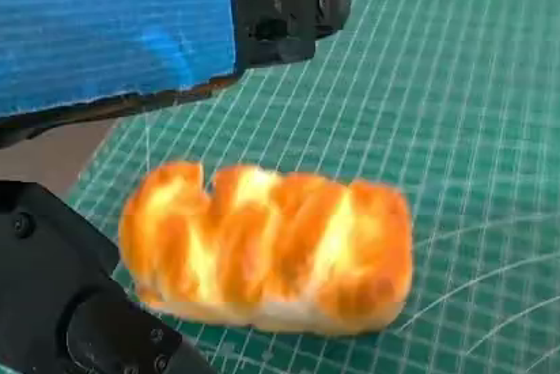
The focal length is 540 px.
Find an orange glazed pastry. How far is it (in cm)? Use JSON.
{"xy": [272, 252], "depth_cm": 18.7}
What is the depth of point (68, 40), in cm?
6.5
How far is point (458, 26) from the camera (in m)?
0.304
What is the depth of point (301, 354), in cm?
20.4
